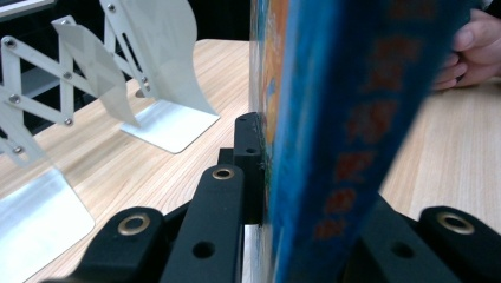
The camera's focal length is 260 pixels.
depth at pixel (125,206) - 26 centimeters
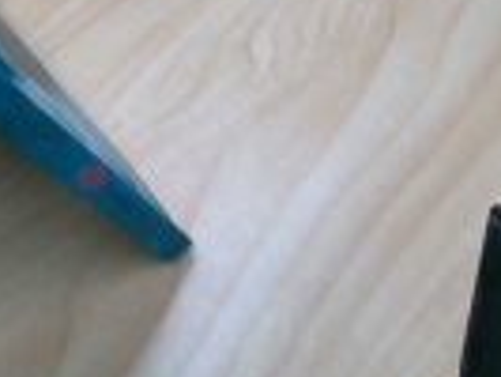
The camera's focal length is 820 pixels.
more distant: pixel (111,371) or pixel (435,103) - pixel (435,103)
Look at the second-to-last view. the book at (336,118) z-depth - 4 centimeters
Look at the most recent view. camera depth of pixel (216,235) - 21 centimeters
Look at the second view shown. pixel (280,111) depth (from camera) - 24 centimeters
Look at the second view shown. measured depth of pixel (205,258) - 21 centimeters
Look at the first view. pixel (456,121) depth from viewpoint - 29 centimeters
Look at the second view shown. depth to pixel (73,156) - 15 centimeters
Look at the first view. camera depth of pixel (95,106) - 46 centimeters
